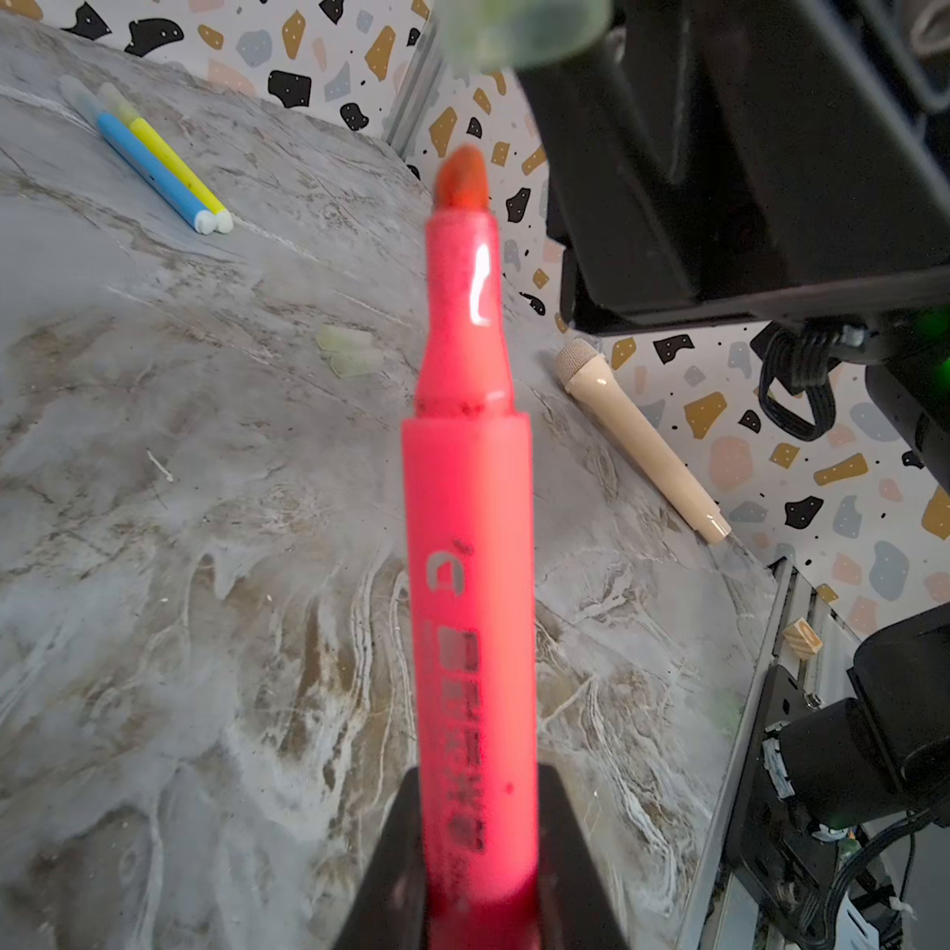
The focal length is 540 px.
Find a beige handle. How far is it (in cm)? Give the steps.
Pixel: (591, 387)
Edges: (580, 368), (730, 531)
Apparent size = √((730 - 580)² + (531 - 368)²) = 222 px
True size ≈ 20.6 cm
Depth = focal length × true size / apparent size = 540 × 20.6 / 222 = 50.1 cm
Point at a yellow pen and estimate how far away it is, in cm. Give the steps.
Pixel: (112, 96)
Edges: (101, 85), (230, 229)
Apparent size = √((230 - 101)² + (229 - 85)²) = 193 px
True size ≈ 13.3 cm
Depth = focal length × true size / apparent size = 540 × 13.3 / 193 = 37.2 cm
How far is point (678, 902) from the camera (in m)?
0.265
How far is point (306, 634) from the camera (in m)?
0.237
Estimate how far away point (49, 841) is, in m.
0.155
